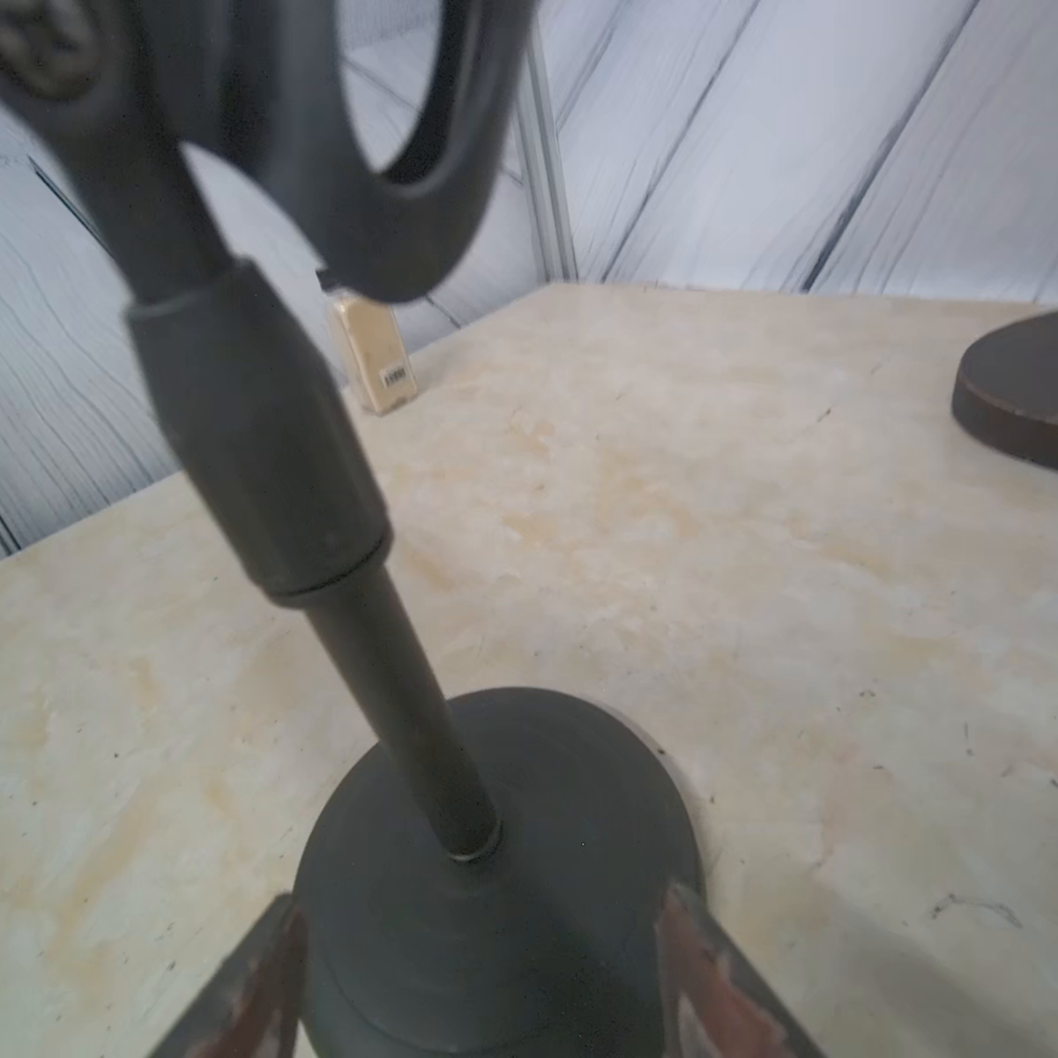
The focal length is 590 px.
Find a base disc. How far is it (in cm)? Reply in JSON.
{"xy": [492, 957], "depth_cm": 13.7}
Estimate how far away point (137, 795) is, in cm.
22.9
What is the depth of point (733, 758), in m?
0.18
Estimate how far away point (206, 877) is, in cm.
19.3
